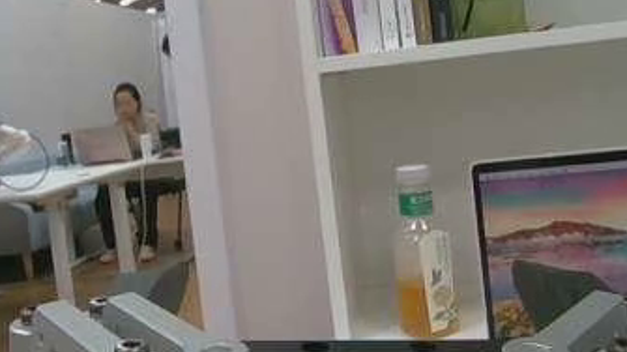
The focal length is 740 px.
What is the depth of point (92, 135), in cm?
477.3
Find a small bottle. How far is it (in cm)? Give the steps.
Pixel: (427, 298)
Endpoints: (395, 254), (449, 249)
Apparent span = sqrt((449 - 395)^2 + (254 - 249)^2) = 54 px
Actual span: about 6.4 cm
Depth = focal length * actual span / apparent span = 740 * 6.4 / 54 = 87.7 cm
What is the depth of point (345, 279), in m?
0.896
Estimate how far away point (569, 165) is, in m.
0.751
